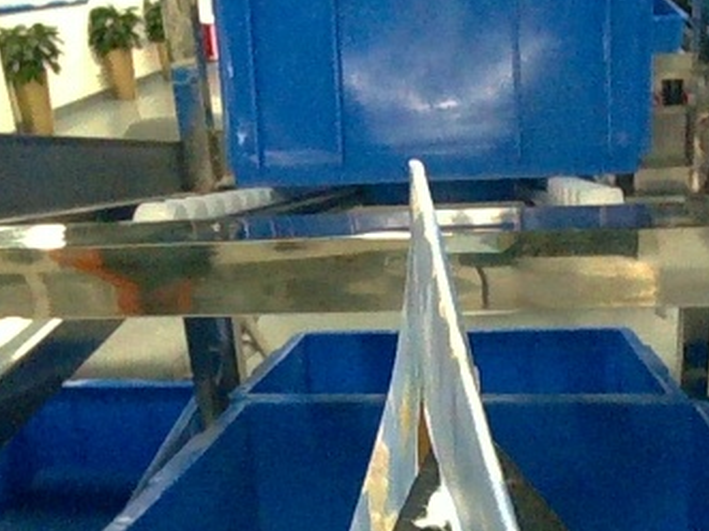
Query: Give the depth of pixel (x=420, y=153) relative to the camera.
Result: 66.5 centimetres.
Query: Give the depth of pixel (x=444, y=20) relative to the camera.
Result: 64.0 centimetres.
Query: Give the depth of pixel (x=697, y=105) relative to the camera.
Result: 99.8 centimetres.
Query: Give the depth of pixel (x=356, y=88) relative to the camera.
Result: 66.2 centimetres.
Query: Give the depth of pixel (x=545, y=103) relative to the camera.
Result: 64.1 centimetres.
